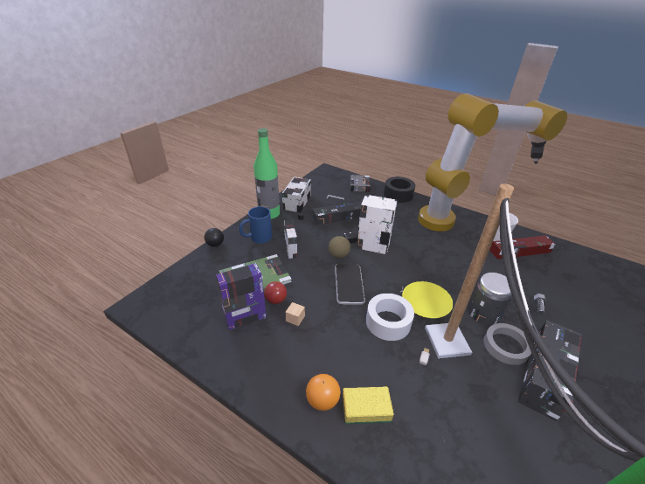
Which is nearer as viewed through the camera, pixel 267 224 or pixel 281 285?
pixel 281 285

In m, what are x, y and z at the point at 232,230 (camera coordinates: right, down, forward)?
(-0.301, -0.039, 1.233)

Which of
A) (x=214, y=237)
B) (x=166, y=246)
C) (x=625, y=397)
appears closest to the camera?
(x=625, y=397)

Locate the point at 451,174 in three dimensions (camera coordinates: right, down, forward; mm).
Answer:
(392, -206, 1139)

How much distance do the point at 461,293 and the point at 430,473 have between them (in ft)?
1.14

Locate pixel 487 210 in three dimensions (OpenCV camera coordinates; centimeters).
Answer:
(119.4, -23.0, 271.1)

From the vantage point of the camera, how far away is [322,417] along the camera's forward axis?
74.5 centimetres

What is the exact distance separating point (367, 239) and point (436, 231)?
0.27 m

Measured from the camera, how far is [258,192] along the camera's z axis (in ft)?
4.06

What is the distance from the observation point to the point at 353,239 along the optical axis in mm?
1186

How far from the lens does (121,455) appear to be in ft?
4.39

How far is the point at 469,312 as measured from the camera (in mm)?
961

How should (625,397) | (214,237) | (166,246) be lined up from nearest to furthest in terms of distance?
1. (625,397)
2. (214,237)
3. (166,246)

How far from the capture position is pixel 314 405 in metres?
0.73

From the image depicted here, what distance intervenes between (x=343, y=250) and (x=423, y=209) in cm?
38.3

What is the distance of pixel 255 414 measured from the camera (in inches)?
29.32

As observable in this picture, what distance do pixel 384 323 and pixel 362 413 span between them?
8.80 inches

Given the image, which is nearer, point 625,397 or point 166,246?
point 625,397

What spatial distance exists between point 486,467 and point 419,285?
1.496 feet

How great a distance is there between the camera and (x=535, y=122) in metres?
1.13

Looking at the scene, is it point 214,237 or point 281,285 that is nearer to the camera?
point 281,285

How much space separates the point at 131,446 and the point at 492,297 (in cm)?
137.0

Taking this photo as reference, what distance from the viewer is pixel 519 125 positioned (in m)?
1.12
